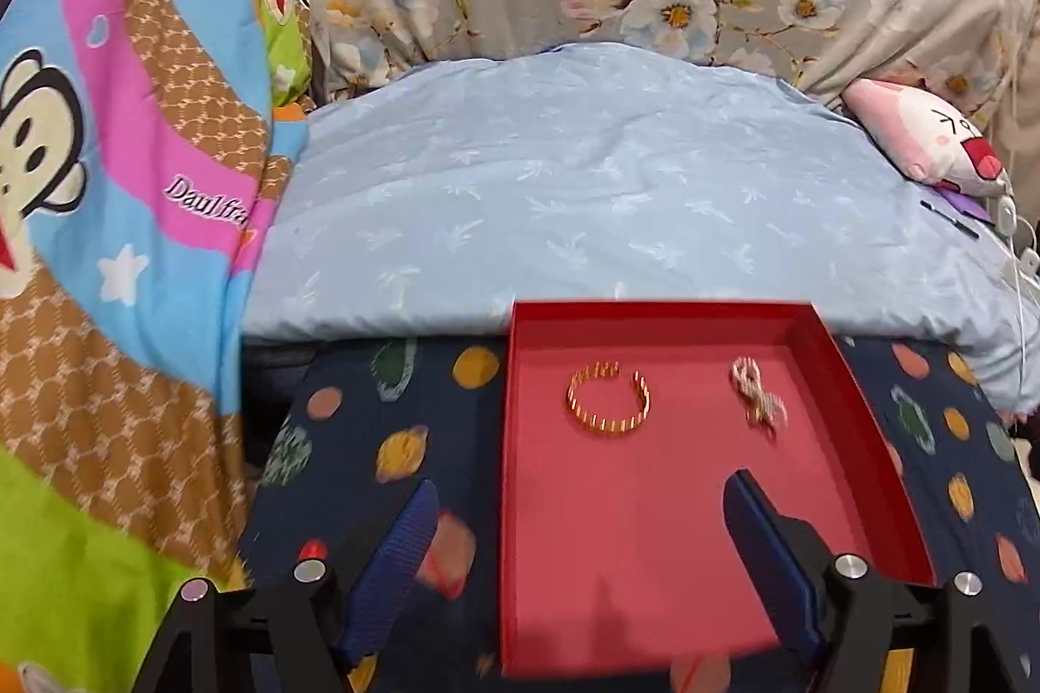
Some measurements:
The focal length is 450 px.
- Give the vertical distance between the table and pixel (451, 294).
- approx. 0.038 m
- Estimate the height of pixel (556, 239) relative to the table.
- approx. 0.039 m
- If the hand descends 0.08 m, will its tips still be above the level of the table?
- yes
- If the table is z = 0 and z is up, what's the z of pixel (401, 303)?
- approx. 0.039 m
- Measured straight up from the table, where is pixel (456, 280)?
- approx. 0.040 m
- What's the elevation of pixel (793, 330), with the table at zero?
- approx. 0.023 m
